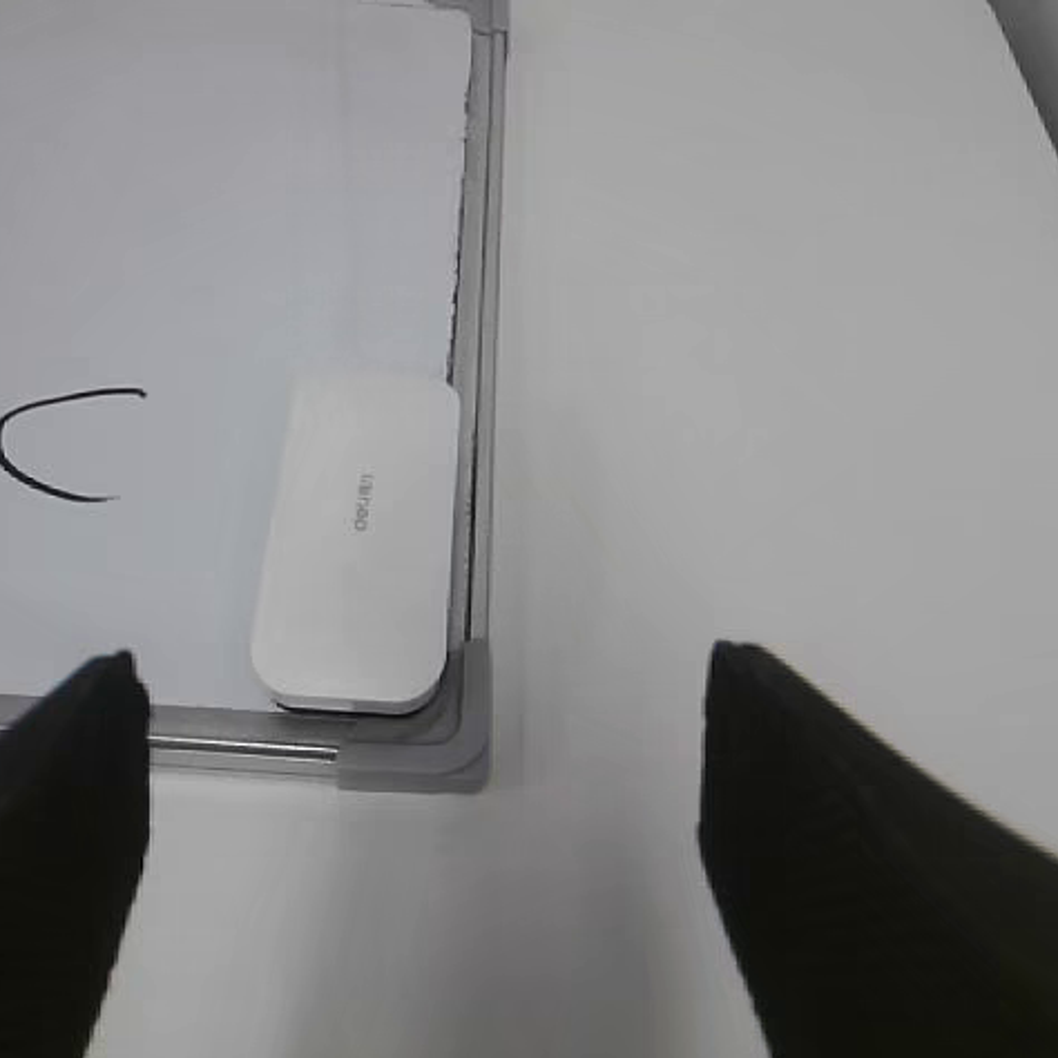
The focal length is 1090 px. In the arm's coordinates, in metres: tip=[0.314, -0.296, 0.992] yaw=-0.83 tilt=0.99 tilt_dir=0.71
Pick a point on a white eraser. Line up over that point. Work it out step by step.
White eraser: pixel (351, 614)
Spot straight below the gripper: (371, 1005)
Gap right in the picture: about -0.008 m
Gap up in the picture: about 0.111 m
Picture right, in the arm's axes = (cos(yaw), sin(yaw)) = (cos(-0.83), sin(-0.83)) = (0.675, -0.738)
Picture up, in the arm's axes = (-sin(yaw), cos(yaw)) = (0.738, 0.675)
Move = gap right * picture right + gap up * picture up = -0.008 * (0.675, -0.738) + 0.111 * (0.738, 0.675) = (0.077, 0.081) m
Goal = tip + move = (0.314, -0.296) + (0.077, 0.081) = (0.391, -0.215) m
Length of the move = sqrt(0.077^2 + 0.081^2) = 0.112 m
Lined up to begin with (within 0.02 m)? 0.112 >= 0.02, so no
